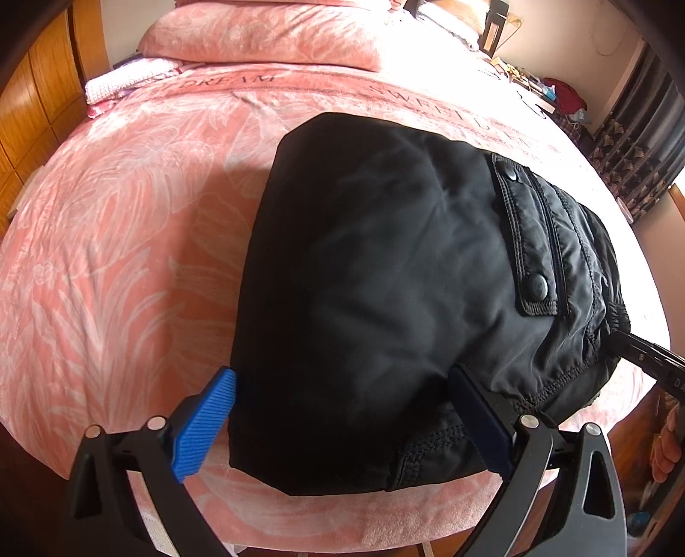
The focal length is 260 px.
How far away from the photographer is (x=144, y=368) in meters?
0.145

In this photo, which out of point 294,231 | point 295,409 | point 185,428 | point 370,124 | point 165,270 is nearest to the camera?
point 185,428

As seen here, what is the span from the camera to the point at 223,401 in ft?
0.317

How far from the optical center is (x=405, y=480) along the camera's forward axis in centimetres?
9.7

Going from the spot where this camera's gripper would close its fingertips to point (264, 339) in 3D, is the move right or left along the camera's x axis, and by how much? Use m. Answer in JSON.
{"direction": "left", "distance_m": 0.035}

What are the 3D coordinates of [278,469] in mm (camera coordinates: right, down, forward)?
(-29, 81, 96)

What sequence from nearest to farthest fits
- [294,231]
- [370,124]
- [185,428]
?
[185,428] < [294,231] < [370,124]

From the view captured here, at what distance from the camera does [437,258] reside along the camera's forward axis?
4.76 inches

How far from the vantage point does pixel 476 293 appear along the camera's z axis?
0.121m

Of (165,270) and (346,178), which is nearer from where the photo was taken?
(346,178)

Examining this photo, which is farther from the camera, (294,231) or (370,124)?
(370,124)

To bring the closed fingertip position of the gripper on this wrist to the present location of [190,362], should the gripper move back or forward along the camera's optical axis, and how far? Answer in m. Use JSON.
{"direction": "forward", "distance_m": 0.025}

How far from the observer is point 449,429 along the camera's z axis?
10.3 cm

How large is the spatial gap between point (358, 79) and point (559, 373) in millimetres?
541

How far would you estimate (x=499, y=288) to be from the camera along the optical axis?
12.4cm

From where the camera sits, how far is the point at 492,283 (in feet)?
0.405

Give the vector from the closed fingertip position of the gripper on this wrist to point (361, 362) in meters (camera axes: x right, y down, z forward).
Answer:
(0.008, -0.005, -0.025)

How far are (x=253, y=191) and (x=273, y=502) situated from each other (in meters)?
0.250

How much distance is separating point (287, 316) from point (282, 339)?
11 millimetres

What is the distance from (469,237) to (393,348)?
0.073m

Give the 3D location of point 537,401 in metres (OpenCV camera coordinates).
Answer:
(0.114, 0.065, 0.111)

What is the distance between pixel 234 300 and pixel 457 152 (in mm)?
188

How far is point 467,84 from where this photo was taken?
530 millimetres

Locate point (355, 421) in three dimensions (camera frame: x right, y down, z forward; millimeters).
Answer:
(6, 55, 100)

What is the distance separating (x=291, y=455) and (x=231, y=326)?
103 millimetres

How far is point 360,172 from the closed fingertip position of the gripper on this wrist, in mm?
100

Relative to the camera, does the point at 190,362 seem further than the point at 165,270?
No
